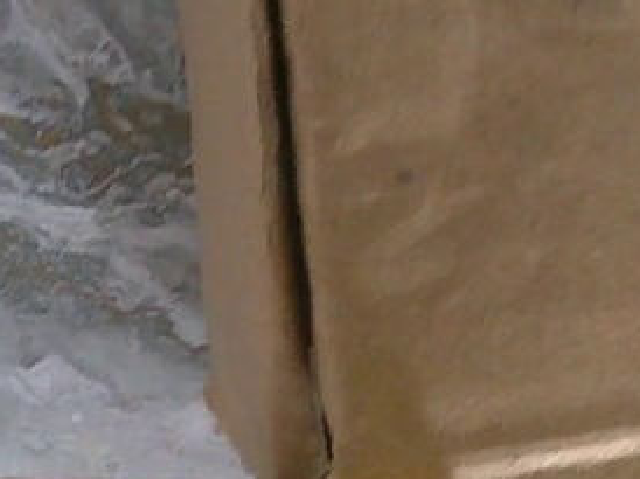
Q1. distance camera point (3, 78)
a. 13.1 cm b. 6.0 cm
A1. a.

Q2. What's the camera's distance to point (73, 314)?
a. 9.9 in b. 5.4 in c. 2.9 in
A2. b.

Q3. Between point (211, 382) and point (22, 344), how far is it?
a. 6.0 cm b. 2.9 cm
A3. b.

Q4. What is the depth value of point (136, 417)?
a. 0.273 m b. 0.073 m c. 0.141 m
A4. c.

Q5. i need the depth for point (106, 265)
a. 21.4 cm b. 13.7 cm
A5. b.

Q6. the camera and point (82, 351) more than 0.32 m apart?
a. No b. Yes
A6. a.

